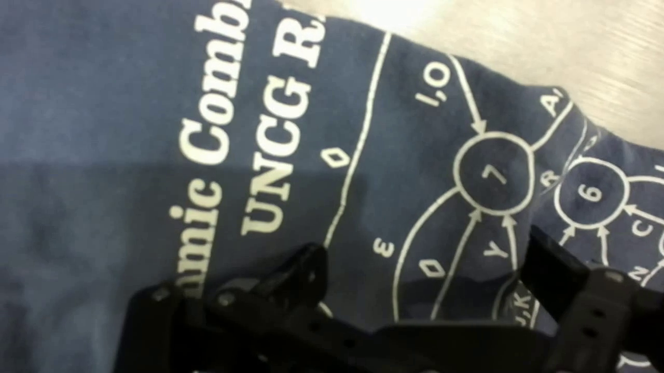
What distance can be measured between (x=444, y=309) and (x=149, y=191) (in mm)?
113

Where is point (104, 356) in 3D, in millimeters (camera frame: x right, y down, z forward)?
(-75, 56, 125)

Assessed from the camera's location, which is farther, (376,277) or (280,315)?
(376,277)

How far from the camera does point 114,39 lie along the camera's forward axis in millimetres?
111

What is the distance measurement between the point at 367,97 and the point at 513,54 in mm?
60

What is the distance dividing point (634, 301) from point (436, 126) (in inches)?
3.03

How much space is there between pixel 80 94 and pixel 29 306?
0.069 m

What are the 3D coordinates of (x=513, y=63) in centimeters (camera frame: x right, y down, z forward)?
(6.7, -4.6, 14.2)

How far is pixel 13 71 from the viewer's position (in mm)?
107

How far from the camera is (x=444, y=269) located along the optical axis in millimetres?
141

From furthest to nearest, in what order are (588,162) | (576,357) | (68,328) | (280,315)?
(588,162) > (68,328) > (280,315) > (576,357)

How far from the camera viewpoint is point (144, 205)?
0.119 meters

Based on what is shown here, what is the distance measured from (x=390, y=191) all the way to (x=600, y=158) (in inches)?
3.41

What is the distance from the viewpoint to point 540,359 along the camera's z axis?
8.4 centimetres

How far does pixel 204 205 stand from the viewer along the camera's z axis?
0.123 metres

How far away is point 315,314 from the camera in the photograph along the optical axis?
0.090 m

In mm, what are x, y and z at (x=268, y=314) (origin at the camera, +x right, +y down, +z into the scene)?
(-17, 34, 101)

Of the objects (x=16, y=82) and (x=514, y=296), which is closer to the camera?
(x=16, y=82)

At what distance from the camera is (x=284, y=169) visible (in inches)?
5.00

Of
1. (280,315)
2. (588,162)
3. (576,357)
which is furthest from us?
(588,162)

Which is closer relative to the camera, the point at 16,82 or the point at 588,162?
the point at 16,82

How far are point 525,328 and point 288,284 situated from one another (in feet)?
0.211

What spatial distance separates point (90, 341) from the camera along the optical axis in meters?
0.124
